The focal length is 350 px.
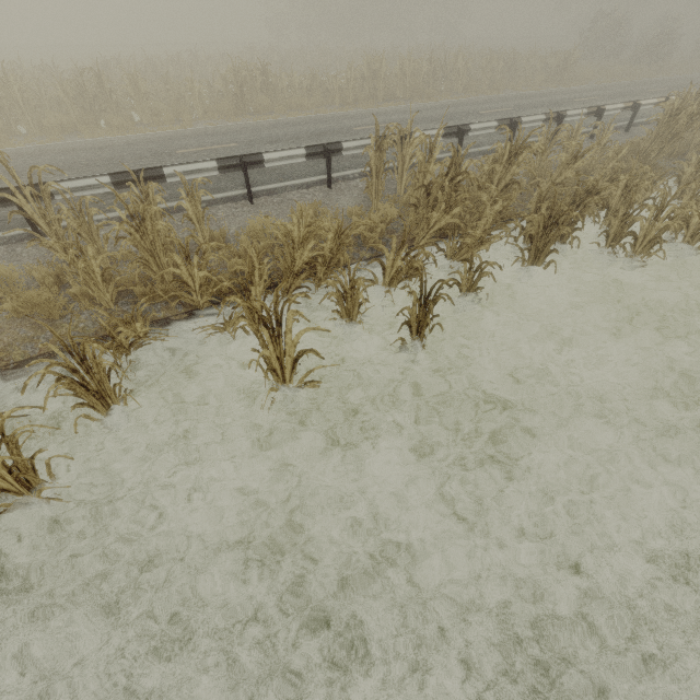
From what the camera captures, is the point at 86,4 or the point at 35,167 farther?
the point at 86,4

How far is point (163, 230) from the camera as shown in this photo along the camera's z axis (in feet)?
19.1

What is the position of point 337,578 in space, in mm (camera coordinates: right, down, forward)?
(-120, 2171, 3332)

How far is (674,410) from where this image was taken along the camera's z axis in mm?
4742

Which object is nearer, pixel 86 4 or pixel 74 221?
pixel 74 221

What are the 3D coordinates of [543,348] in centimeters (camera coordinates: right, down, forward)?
(311, -3, 564)

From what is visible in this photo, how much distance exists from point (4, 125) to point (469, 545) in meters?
19.5

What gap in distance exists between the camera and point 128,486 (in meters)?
3.93

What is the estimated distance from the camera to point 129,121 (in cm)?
1315

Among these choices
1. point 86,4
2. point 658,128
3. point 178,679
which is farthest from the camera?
point 86,4

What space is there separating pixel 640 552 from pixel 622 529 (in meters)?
0.22

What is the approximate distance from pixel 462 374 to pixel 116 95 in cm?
1840

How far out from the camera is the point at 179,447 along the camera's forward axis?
14.1ft

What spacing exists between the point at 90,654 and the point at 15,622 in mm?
772

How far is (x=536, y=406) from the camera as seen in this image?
189 inches

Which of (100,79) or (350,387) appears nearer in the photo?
(350,387)

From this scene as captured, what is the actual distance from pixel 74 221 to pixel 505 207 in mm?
6828

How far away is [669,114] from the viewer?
8914 millimetres

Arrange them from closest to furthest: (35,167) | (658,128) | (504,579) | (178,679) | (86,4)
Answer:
(178,679)
(504,579)
(35,167)
(658,128)
(86,4)
